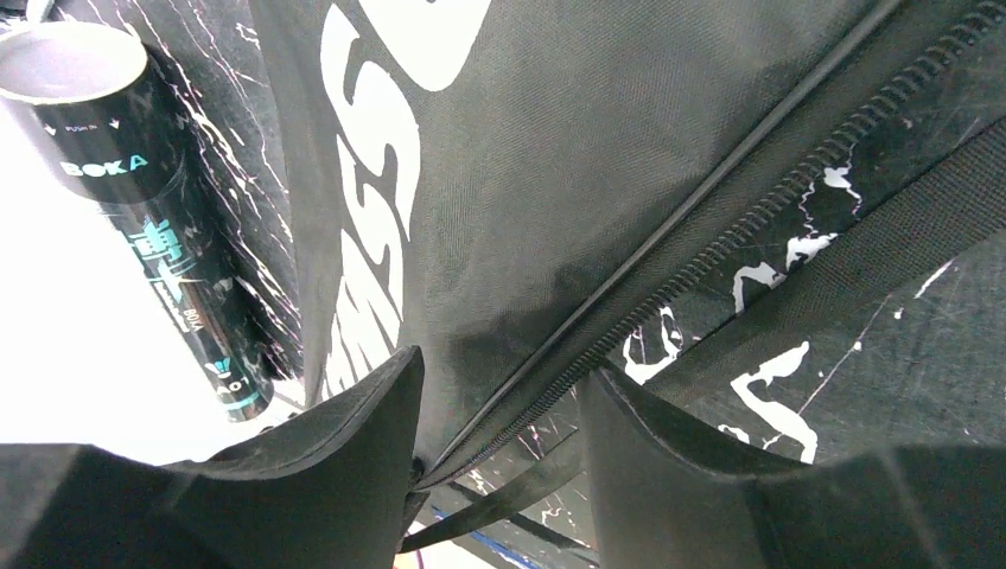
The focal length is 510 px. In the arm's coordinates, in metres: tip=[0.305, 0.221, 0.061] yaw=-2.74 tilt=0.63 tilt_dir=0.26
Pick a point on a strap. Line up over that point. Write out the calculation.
Strap: at (556, 468)
Where the gripper would land: (511, 344)
Gap right in the picture ≈ 0.003 m
Gap up in the picture ≈ -0.145 m
Picture right, in the arm's axes = (cos(yaw), sin(yaw)) = (cos(-2.74), sin(-2.74)) = (-0.920, -0.391)
Picture up, in the arm's axes = (-sin(yaw), cos(yaw)) = (0.391, -0.920)
Move = gap right * picture right + gap up * picture up = 0.003 * (-0.920, -0.391) + (-0.145) * (0.391, -0.920) = (-0.059, 0.132) m
Target = tip + move = (0.305, 0.221) + (-0.059, 0.132) = (0.246, 0.353) m
Distance to move = sqrt((-0.059)^2 + 0.132^2) = 0.145 m
Lined up before moving (within 0.02 m)? 0.145 >= 0.02, so no
